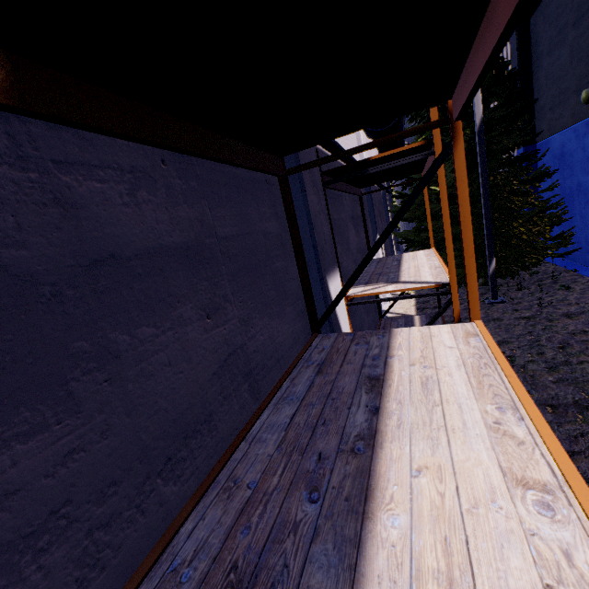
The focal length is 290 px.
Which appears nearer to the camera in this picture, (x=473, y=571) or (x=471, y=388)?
(x=473, y=571)

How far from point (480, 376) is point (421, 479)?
106 centimetres

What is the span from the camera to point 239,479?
1724mm

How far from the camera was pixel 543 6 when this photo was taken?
11.3 meters

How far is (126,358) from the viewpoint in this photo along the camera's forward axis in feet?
4.86

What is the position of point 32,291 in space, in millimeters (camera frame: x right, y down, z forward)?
(-1030, -13, 1158)

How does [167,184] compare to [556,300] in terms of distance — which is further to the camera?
[556,300]

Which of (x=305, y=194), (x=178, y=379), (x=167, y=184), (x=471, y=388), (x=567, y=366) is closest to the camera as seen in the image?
(x=178, y=379)

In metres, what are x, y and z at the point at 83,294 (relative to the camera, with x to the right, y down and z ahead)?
(-0.95, 0.00, 1.33)

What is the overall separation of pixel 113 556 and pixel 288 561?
0.78m

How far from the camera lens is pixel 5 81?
1054 mm

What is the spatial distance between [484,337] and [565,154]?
43.9 ft

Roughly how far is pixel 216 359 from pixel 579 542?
195 cm

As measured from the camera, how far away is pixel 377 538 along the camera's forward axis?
1239 mm

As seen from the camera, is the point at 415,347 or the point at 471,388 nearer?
the point at 471,388

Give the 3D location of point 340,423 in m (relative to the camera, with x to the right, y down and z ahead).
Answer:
(0.32, 0.88, 2.00)

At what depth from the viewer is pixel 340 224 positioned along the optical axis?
6.36 metres

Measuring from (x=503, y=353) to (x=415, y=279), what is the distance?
120 inches

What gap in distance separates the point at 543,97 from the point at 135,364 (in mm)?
17740

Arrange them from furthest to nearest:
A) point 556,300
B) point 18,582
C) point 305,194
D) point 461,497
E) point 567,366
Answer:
point 556,300, point 567,366, point 305,194, point 461,497, point 18,582

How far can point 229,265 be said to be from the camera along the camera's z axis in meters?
2.40

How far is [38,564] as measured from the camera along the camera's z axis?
42.1 inches

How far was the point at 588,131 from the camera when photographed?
9672mm
